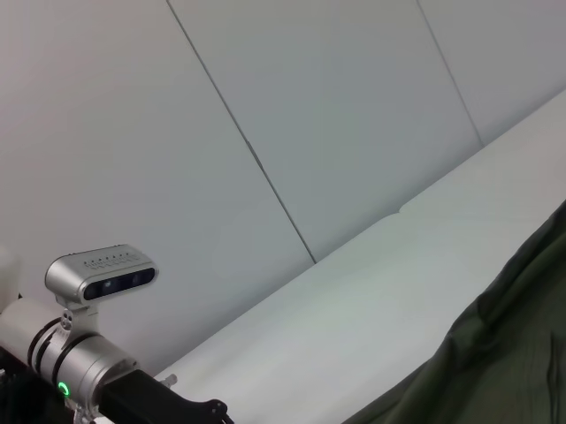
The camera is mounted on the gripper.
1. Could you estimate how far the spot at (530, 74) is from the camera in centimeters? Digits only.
102.6
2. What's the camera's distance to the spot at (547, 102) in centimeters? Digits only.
104.4
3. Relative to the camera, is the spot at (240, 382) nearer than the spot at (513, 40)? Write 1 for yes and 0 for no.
1
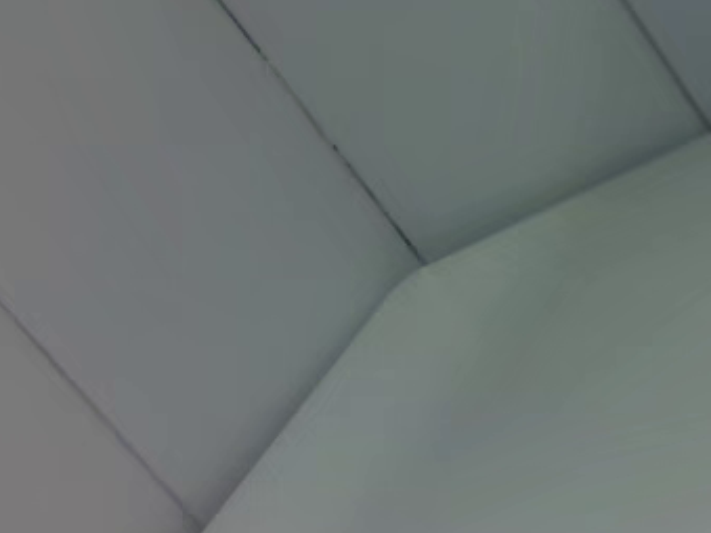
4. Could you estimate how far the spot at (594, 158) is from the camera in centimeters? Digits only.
112.5
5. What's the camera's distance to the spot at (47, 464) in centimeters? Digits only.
104.8
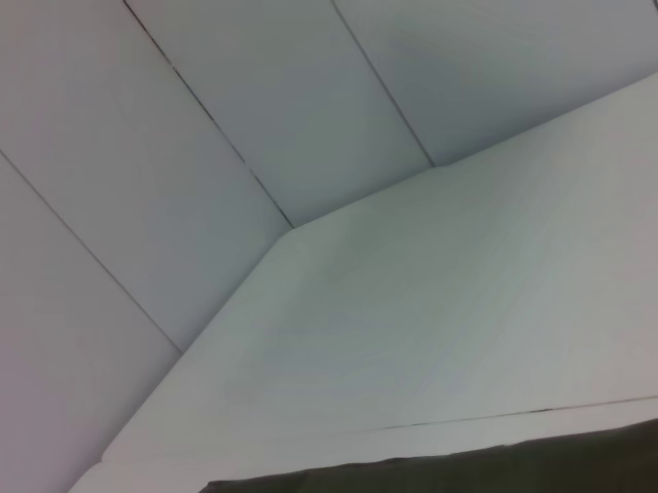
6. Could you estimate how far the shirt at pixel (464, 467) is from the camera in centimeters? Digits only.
45.3
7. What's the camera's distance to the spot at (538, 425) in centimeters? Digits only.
44.8
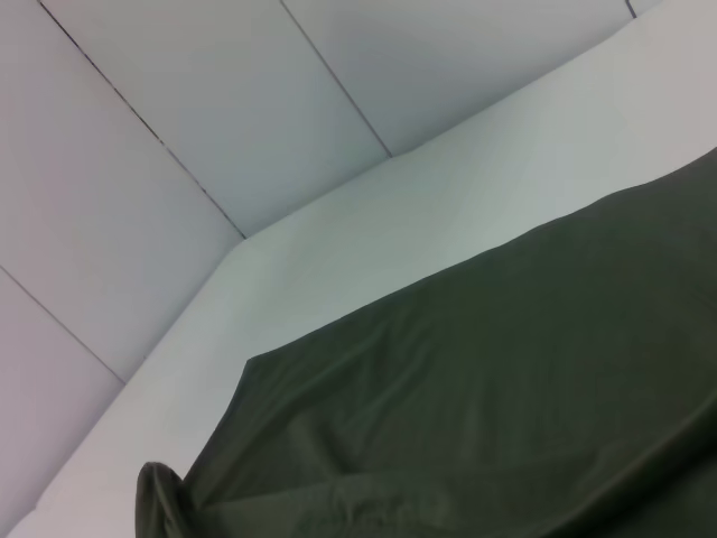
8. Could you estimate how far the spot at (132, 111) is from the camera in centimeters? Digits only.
121.5
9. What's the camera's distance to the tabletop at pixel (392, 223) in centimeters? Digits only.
84.0
